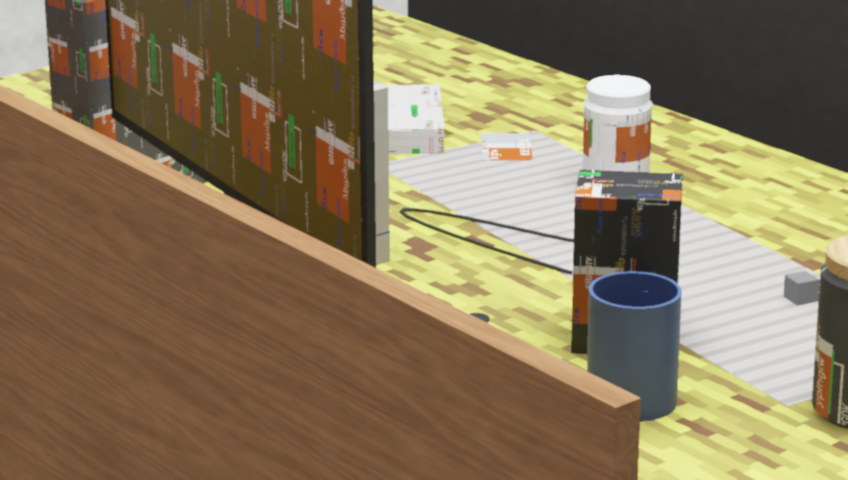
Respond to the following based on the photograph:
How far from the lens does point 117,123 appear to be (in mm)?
2298

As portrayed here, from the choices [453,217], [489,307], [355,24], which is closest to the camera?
[355,24]

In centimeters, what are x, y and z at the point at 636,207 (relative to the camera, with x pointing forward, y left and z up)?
(195.6, -18.0, 2.7)

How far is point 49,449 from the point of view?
1.923 m

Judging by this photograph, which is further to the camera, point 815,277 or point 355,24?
point 815,277

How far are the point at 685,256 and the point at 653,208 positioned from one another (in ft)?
0.897

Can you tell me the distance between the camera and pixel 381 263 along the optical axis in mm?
2203

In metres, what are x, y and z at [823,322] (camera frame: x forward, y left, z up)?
(1.864, -0.322, -0.067)

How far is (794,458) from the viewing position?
183.3 cm

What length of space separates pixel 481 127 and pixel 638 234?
0.625 m

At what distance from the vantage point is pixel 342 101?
72.56 inches

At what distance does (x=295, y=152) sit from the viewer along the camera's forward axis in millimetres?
1934

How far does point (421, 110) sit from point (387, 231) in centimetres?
36.4

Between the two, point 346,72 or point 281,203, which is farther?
point 281,203

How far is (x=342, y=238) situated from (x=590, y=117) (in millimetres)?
525

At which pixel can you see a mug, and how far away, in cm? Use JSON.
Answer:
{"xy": [636, 337], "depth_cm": 186.4}

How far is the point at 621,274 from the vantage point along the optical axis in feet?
6.303

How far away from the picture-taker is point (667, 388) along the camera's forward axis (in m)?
1.894
